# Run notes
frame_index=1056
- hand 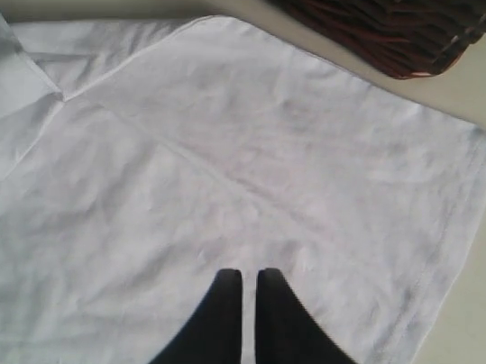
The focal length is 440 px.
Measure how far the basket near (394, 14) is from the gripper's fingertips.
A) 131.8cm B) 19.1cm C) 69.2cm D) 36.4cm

B

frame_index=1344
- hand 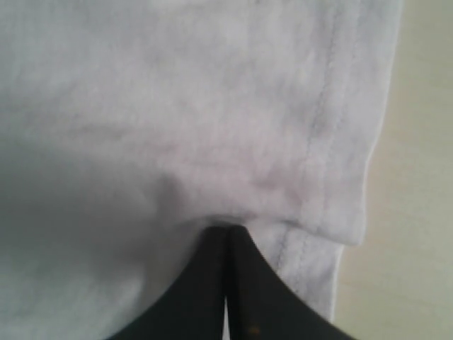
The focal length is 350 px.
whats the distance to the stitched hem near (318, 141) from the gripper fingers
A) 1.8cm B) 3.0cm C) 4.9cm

C

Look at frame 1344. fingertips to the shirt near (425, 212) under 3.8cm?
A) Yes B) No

B

